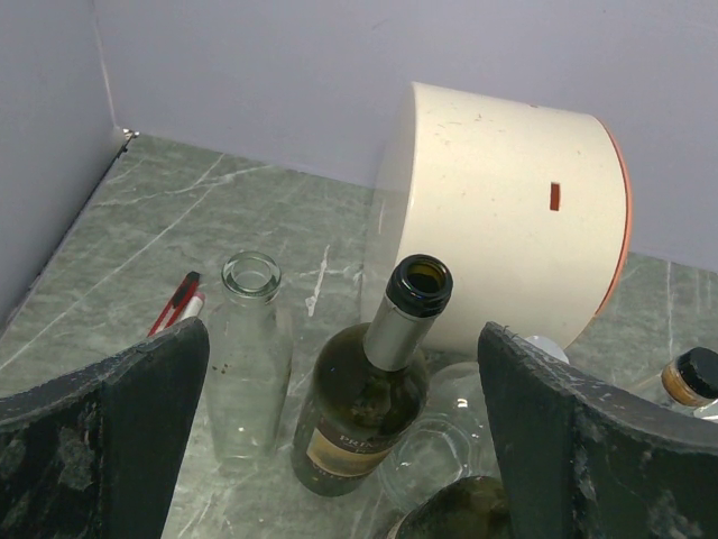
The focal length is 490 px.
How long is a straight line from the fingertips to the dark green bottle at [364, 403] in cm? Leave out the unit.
14.5

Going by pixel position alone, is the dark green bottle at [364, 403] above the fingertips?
no

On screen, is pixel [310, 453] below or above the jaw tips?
below

